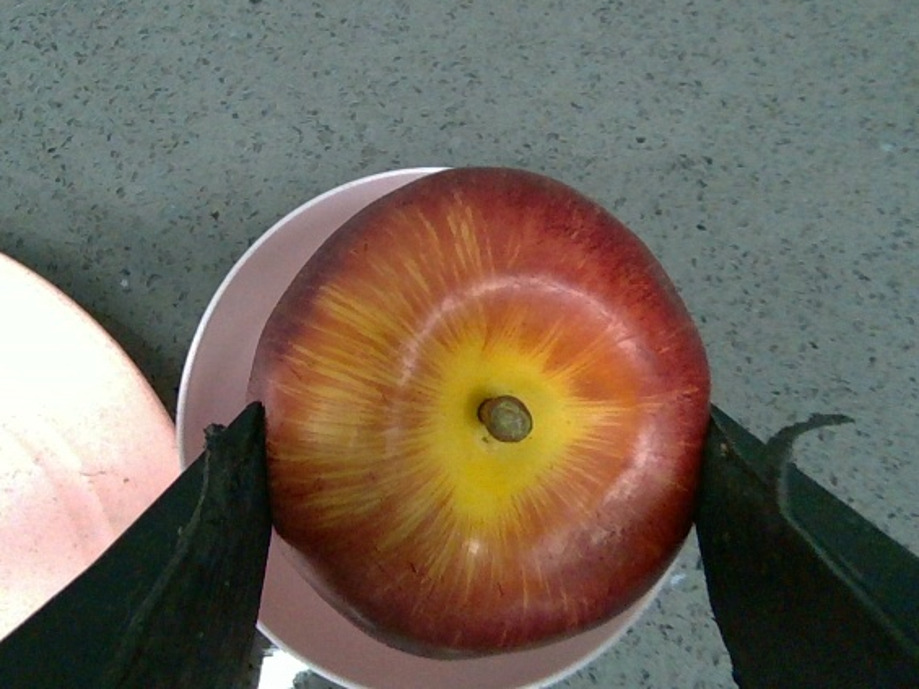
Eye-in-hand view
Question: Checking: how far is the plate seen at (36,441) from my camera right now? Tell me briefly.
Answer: Looks like 16.9 centimetres.

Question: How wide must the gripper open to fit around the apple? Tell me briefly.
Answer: Looks like 6.4 centimetres.

